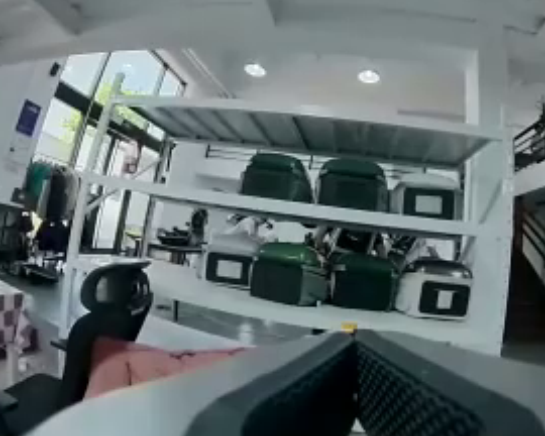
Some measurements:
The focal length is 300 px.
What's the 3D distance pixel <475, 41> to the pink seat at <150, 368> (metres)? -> That's roughly 2.41 m.
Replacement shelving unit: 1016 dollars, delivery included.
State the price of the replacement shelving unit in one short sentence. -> The replacement shelving unit costs 1016 dollars.
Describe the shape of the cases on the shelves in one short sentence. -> They are boxy with rounded edges.
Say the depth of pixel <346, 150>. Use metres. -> 1.67 m or so.
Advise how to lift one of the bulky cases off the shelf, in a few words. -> Grip both sides, keep it level
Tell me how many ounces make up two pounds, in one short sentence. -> Two pounds is 32 ounces.
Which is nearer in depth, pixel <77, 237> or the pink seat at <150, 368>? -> Looks like the pink seat at <150, 368>.
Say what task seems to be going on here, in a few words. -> No clear task; gripper holding nothing visible
